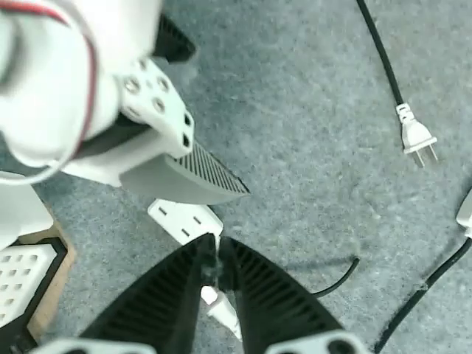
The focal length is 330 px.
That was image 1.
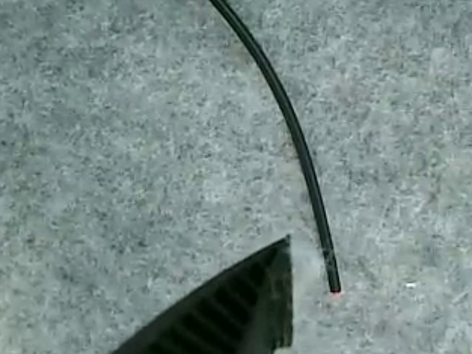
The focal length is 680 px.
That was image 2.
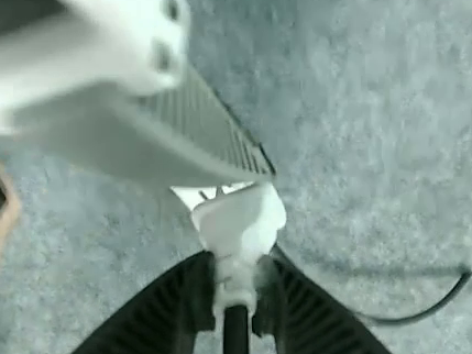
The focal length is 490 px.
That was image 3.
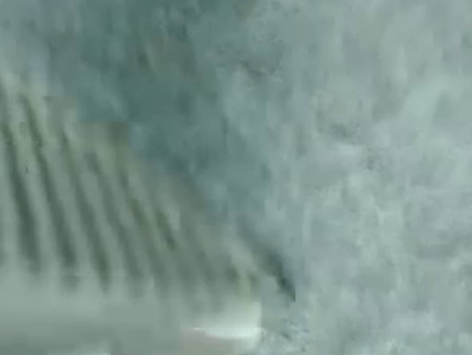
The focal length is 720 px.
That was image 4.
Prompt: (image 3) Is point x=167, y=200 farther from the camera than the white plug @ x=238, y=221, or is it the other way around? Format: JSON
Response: {"value": "point x=167, y=200"}

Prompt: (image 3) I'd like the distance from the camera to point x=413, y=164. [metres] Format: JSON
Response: {"value_m": 0.229}

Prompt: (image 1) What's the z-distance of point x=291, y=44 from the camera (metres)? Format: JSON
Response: {"value_m": 0.265}

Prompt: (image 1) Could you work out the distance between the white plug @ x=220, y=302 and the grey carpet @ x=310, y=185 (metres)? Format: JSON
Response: {"value_m": 0.110}

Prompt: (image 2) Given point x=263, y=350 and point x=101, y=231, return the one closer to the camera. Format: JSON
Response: {"value": "point x=263, y=350"}

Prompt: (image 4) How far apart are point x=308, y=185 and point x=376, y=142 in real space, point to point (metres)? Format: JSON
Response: {"value_m": 0.021}

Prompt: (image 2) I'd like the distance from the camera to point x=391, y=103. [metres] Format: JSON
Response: {"value_m": 0.187}

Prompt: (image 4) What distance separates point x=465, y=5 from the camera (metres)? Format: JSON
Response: {"value_m": 0.202}

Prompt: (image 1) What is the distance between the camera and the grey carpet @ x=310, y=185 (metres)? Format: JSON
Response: {"value_m": 0.259}

